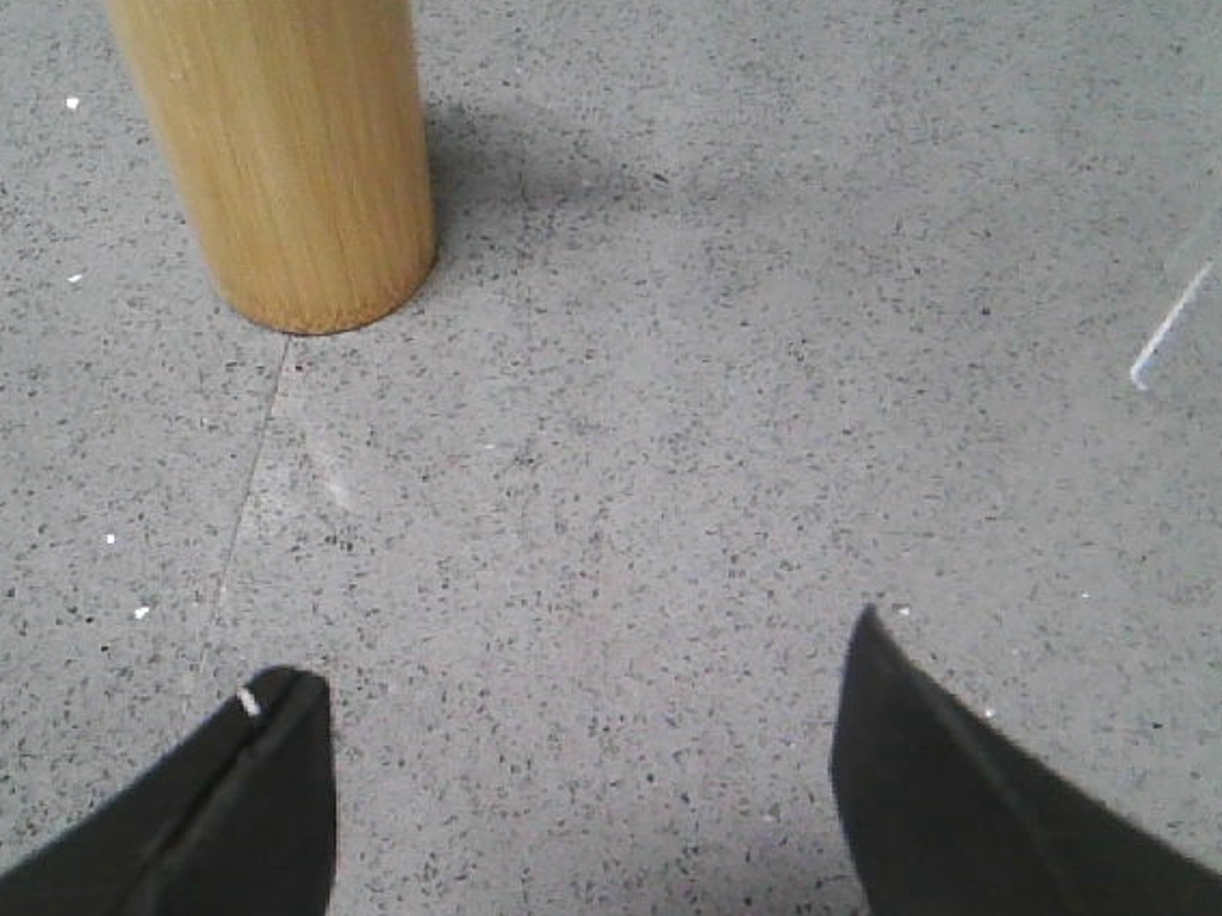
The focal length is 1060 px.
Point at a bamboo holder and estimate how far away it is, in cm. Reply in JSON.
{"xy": [270, 59], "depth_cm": 26.6}
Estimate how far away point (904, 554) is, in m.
0.318
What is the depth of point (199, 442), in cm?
33.9
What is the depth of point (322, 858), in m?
0.110
